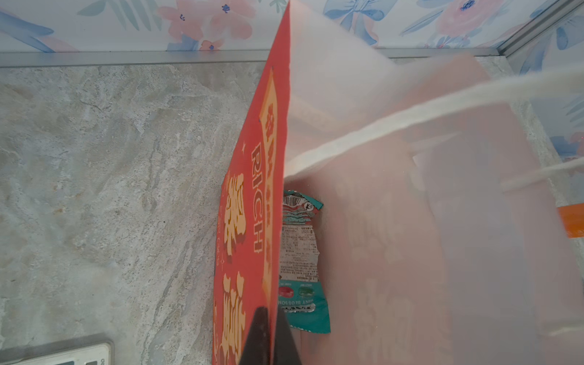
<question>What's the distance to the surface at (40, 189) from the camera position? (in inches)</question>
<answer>10.8</answer>
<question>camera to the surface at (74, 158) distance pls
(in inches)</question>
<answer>11.6</answer>
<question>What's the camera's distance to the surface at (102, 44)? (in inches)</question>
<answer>13.8</answer>
